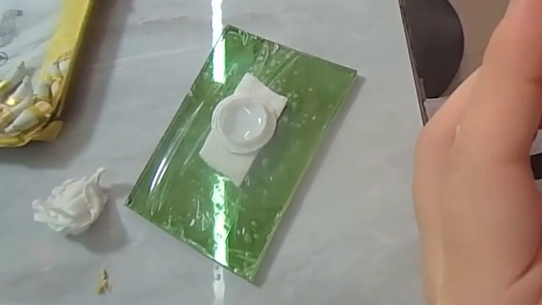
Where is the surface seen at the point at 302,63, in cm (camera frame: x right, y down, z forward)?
(1.5, -4.2, 19.4)

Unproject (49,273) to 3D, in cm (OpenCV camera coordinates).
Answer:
(-9.4, 5.1, 17.4)

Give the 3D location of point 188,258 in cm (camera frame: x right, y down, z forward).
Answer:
(-3.5, 4.5, 17.2)

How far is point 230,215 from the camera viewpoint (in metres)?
0.173

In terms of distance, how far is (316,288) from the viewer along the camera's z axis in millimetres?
165

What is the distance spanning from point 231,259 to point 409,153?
0.089m

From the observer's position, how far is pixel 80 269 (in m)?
0.174

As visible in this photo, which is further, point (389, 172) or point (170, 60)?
point (170, 60)

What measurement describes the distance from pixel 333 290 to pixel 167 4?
0.165 meters

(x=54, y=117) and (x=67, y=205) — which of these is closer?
(x=67, y=205)

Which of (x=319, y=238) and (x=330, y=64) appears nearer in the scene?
(x=319, y=238)

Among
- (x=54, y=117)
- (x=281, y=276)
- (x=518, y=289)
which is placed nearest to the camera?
(x=518, y=289)

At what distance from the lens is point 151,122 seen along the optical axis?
7.68 inches

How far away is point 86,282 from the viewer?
0.172 m

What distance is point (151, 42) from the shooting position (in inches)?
8.27

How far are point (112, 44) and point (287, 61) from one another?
0.093 m

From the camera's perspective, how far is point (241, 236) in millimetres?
170

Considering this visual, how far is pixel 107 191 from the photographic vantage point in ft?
0.606

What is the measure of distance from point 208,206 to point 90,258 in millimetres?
55

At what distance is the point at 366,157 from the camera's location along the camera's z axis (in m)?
0.180

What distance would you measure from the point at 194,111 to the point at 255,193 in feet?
0.162

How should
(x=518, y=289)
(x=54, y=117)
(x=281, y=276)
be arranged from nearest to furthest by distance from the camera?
(x=518, y=289) → (x=281, y=276) → (x=54, y=117)

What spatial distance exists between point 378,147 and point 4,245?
0.560 feet
